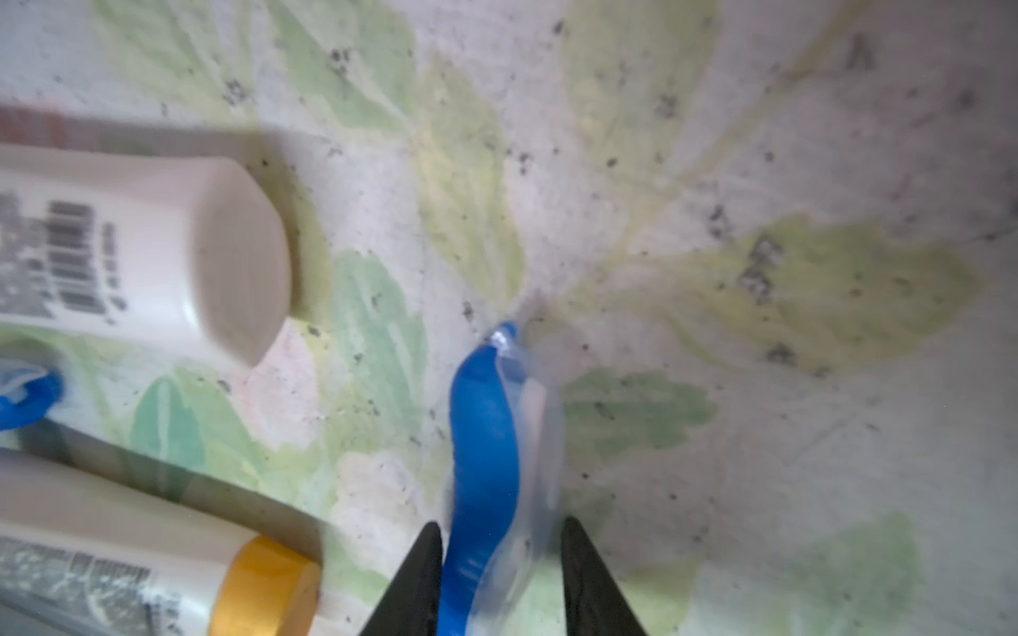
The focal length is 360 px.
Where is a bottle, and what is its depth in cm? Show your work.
Position in the image: (146, 253)
Edges: (137, 342), (149, 157)
Apparent size = sqrt((149 - 137)**2 + (342 - 157)**2) = 185 px
Actual size ~ 3.4 cm
Distance = focal length * actual size / apparent size = 360 * 3.4 / 185 = 6.6 cm
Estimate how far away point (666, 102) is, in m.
0.064
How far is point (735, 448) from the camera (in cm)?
8.0
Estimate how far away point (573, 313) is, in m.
0.077
